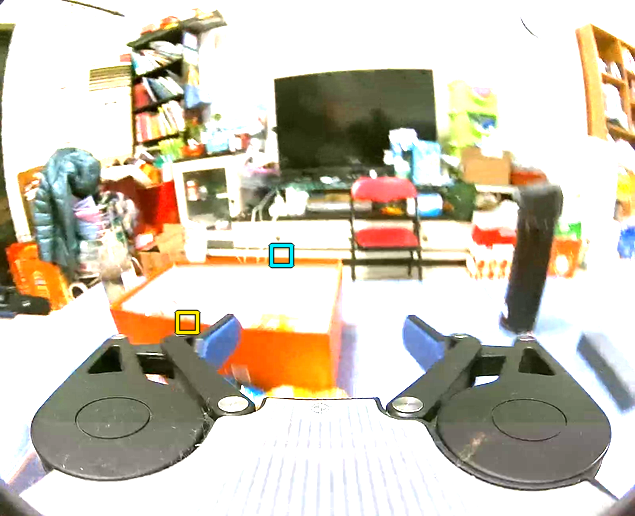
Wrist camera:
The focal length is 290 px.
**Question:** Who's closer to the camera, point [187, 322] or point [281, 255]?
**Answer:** point [187, 322]

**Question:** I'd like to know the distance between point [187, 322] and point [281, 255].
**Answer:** approx. 142 cm

